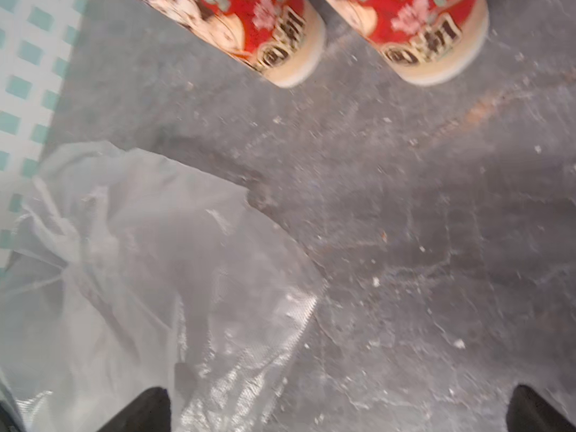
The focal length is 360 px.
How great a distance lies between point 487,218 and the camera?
0.167 m

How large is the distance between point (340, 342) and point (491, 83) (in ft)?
0.523

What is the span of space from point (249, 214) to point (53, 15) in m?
0.673

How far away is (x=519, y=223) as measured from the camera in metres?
0.157

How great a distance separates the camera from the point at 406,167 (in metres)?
0.203

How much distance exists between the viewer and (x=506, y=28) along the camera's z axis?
179mm

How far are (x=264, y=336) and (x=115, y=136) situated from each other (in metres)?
0.342

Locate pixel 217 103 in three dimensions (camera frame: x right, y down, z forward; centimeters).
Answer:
(-6.2, -9.8, 34.5)

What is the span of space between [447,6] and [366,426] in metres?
0.200

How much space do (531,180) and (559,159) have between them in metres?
0.015

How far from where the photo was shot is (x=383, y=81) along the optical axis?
0.740ft

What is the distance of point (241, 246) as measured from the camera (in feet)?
0.926

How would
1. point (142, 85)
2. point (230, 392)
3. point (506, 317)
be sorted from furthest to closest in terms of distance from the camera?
point (142, 85), point (230, 392), point (506, 317)

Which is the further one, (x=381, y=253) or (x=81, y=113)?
(x=81, y=113)

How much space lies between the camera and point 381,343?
0.192m

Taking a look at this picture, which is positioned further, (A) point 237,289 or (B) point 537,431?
(A) point 237,289

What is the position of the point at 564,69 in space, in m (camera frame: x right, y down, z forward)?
(0.134, -0.067, 0.156)

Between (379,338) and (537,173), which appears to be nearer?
(537,173)

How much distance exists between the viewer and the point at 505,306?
0.154 metres

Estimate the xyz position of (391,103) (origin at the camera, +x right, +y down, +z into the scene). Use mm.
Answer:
(66, -66, 219)

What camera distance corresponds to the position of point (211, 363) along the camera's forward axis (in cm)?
27.8

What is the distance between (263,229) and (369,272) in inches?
3.72

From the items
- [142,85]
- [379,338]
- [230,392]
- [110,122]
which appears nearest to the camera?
[379,338]
